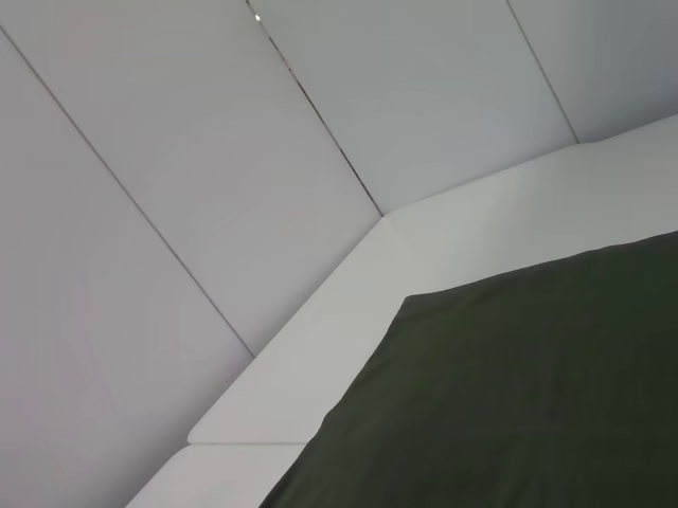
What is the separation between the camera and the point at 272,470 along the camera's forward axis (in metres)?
0.663

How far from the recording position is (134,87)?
0.959 metres

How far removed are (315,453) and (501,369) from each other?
0.673 ft

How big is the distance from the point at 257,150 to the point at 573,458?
0.776m

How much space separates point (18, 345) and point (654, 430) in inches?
28.37

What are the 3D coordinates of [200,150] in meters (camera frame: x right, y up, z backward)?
(-0.228, 0.167, -1.016)

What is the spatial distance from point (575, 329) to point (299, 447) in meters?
0.305

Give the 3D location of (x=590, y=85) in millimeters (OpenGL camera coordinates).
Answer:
(344, 240, -906)

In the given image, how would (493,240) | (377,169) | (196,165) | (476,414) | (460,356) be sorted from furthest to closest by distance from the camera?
(377,169) > (196,165) > (493,240) > (460,356) > (476,414)

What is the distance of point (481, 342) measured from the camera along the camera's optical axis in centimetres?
63.8

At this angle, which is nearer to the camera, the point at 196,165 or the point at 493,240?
the point at 493,240

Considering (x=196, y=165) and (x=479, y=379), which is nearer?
(x=479, y=379)

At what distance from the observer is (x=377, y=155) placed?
1159 mm

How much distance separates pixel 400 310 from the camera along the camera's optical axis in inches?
32.32

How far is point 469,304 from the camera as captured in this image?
0.723 m

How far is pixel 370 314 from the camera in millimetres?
871

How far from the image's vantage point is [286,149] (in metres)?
1.116

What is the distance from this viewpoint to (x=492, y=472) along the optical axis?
0.472 m

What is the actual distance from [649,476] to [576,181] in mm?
532

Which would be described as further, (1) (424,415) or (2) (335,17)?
(2) (335,17)

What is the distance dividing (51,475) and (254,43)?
72.5 centimetres

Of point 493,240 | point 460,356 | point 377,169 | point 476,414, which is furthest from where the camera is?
point 377,169

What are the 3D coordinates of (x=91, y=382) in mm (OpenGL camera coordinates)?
(-335, -167, -855)
